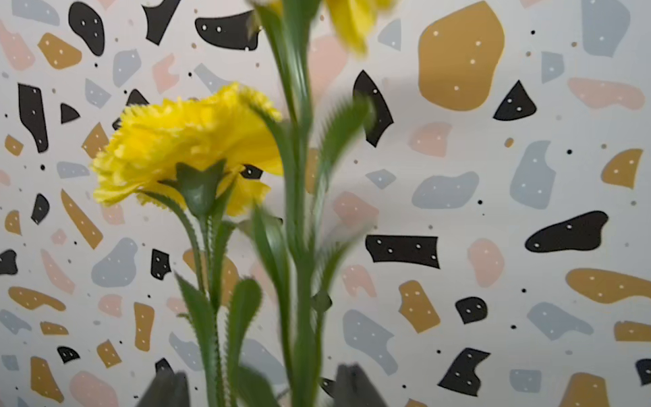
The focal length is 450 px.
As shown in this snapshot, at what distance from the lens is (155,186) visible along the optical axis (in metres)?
0.15

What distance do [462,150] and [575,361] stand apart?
0.549 feet

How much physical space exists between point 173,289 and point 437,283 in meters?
0.23

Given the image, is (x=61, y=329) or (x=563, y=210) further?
(x=61, y=329)

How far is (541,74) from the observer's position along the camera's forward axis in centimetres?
30.5

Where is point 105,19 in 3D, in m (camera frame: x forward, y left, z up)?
(0.327, 0.175, 0.136)

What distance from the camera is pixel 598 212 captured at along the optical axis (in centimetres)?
33.4

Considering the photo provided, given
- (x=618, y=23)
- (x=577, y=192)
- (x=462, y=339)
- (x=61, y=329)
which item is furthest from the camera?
(x=61, y=329)

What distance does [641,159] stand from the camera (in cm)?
31.7

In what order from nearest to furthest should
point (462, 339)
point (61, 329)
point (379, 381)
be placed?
point (462, 339) → point (379, 381) → point (61, 329)

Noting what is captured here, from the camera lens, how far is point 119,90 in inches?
13.71

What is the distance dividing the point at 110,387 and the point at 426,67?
0.42 meters

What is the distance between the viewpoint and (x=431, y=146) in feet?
1.09

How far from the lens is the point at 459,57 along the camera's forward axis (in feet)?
1.01

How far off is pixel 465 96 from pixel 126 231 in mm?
300

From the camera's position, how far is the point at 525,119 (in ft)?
1.04

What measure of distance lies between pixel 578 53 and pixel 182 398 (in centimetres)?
30.4

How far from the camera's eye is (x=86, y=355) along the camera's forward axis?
45.8cm

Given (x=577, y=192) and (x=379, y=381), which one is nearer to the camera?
(x=577, y=192)

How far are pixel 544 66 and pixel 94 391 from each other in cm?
49.2

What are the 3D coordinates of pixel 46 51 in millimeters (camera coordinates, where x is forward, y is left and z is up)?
(343, 236, 118)

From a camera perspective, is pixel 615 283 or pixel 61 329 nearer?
pixel 615 283

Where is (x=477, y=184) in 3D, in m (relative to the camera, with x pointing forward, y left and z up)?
(0.338, -0.104, 0.015)
